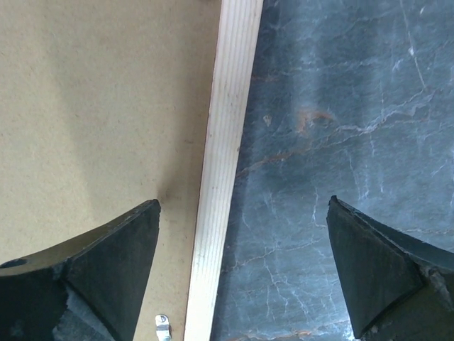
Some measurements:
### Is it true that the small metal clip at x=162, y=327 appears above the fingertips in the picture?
no

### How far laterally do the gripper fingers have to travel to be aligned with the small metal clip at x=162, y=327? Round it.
5 cm left

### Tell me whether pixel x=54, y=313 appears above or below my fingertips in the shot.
below

